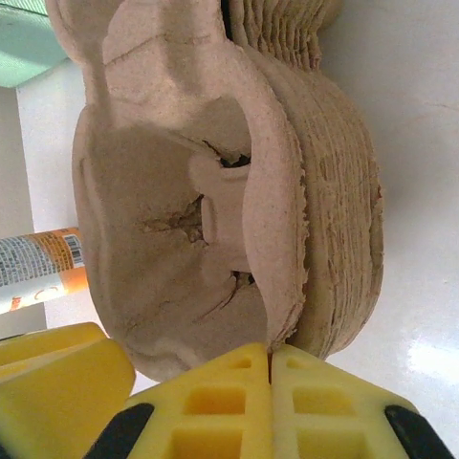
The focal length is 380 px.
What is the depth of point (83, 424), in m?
0.086
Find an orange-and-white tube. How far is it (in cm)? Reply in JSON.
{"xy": [19, 276], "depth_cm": 26.1}
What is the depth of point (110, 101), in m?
0.135
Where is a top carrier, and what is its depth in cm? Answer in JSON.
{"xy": [190, 190], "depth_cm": 16.1}
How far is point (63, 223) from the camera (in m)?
0.335
